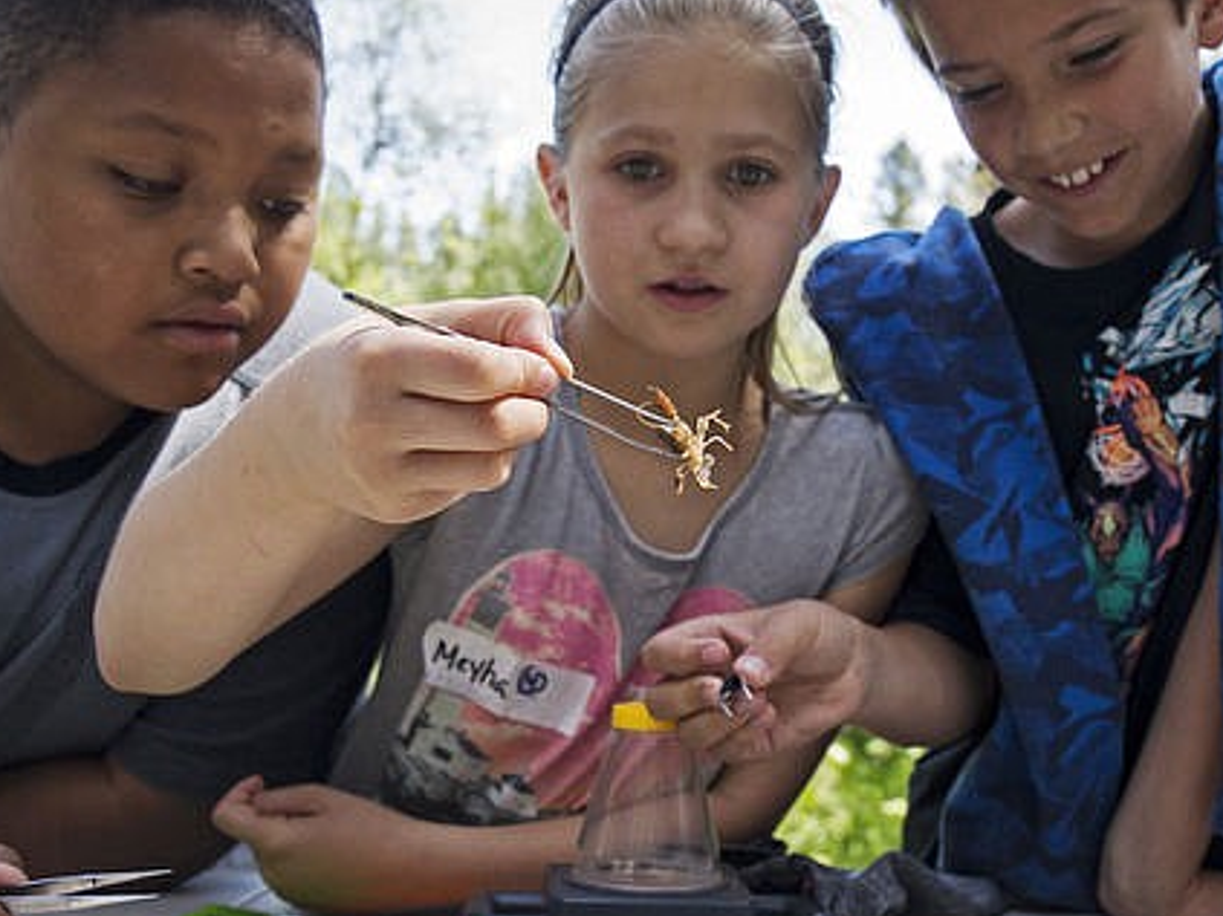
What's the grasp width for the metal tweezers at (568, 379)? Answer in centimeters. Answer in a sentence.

The physical width of the metal tweezers at (568, 379) comes out to 1.1 centimeters.

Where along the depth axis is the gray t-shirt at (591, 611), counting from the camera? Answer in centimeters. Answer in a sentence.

In this image, the depth of the gray t-shirt at (591, 611) is roughly 98.3 centimeters.

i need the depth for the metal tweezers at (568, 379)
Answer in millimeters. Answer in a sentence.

The metal tweezers at (568, 379) lies at roughly 683 millimeters from the camera.

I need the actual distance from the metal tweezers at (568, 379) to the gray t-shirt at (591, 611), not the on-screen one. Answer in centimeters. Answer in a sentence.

The distance of the metal tweezers at (568, 379) from the gray t-shirt at (591, 611) is about 30.9 centimeters.

